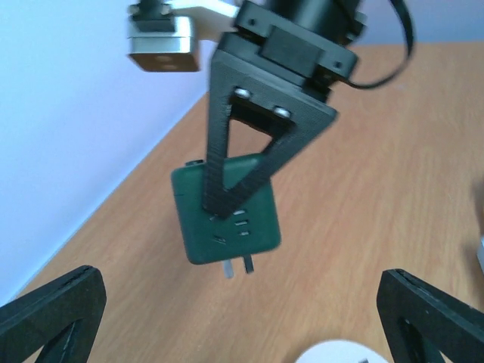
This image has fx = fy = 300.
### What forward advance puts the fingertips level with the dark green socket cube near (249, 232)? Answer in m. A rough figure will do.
Roughly 0.06 m.

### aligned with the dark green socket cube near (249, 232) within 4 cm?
yep

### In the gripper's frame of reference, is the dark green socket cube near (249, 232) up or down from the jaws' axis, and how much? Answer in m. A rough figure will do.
Down 0.03 m.

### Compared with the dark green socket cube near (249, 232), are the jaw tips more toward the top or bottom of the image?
Bottom.

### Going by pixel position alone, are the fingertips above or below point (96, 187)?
Below.

